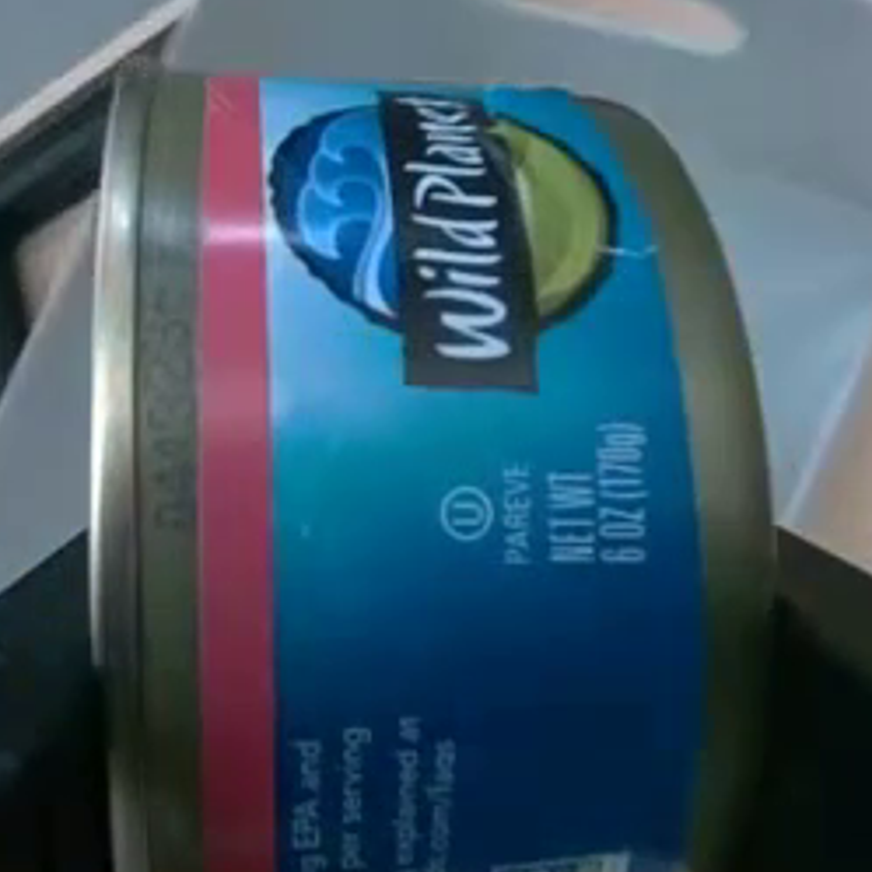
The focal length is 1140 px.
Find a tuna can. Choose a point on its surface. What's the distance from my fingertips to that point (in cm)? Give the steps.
Where the fingertips would meet: at (428, 524), depth ≈ 11.0 cm
Tuna can: at (436, 523), depth ≈ 7.2 cm
Forward = object depth − fingertip depth = 7.2 − 11.0 = -3.8 cm
Right of the fingertips ≈ -0.3 cm
Down from the fingertips ≈ -0.7 cm
Total distance = √(forward² + right² + down²) = √((-3.8)² + (-0.3)² + (-0.7)²) = 3.9 cm
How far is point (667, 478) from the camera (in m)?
0.075
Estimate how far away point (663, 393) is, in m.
0.077
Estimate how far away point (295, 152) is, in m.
0.085
